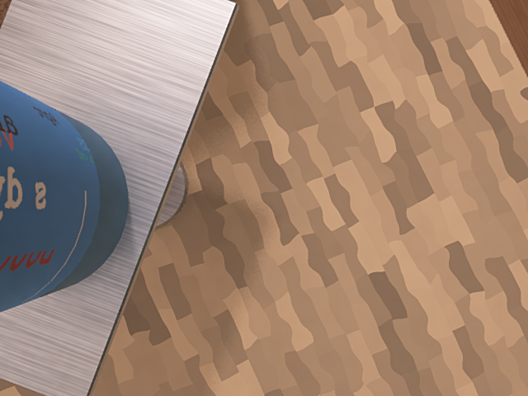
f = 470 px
what depth is the spot at 39,104 at
In inches, please. Number only. 6.7
Based on this photo, what's the distance between the spot at 43,339 and the spot at 122,389 (inches)? Number only. 7.2
Could you estimate how far the spot at 261,284 is from the camera (inches)? Number only. 15.3
Checking: how far is the spot at 43,339 from my camera right now (inches)? Number only. 8.9
Depth of the spot at 87,68 from the viewer (inches)? Number only. 9.1
The spot at 129,188 or the spot at 122,389: which one is farther away from the camera? spot at 122,389
Tell me if the spot at 134,12 is nearer to the camera than 5.9 inches. no
